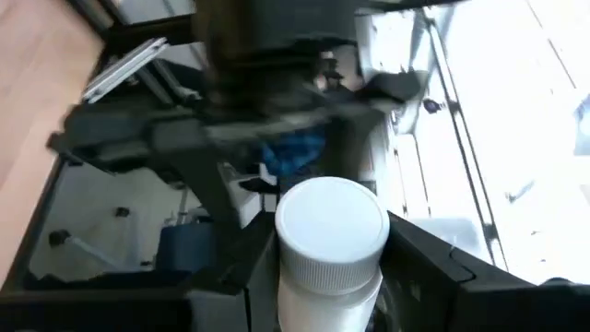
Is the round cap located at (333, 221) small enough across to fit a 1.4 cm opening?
No.

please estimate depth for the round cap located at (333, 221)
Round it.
9 cm.

